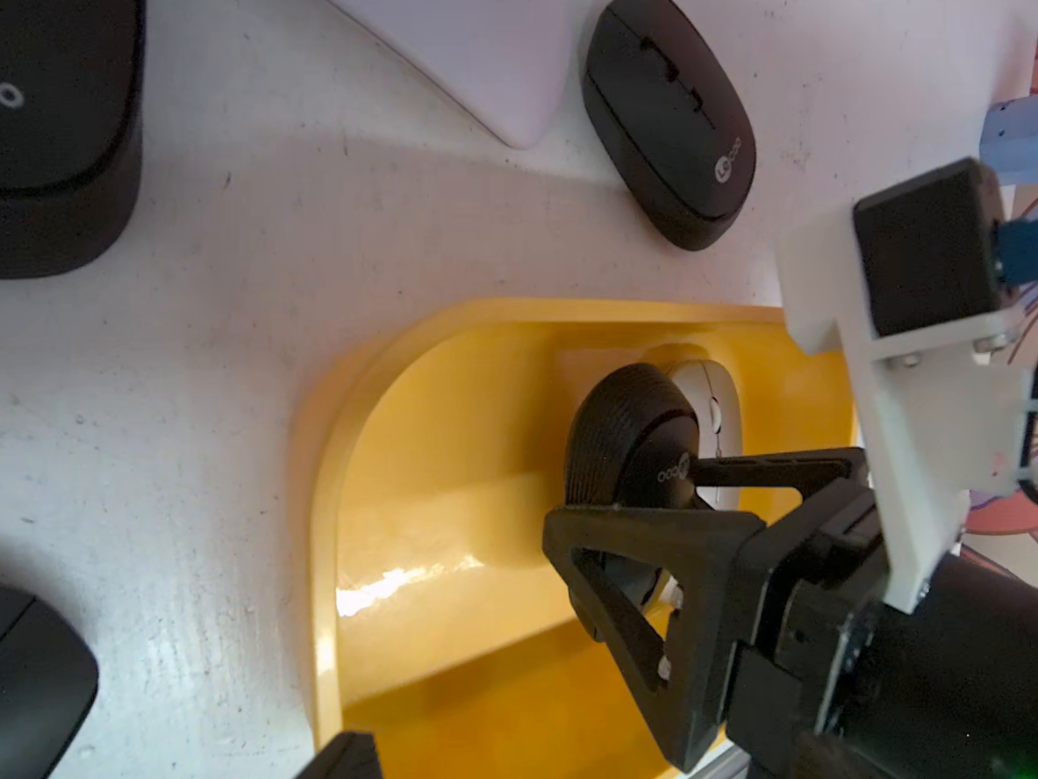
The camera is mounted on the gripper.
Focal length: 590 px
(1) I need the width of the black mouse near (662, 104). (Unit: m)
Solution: 0.06 metres
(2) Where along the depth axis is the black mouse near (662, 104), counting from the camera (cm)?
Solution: 22 centimetres
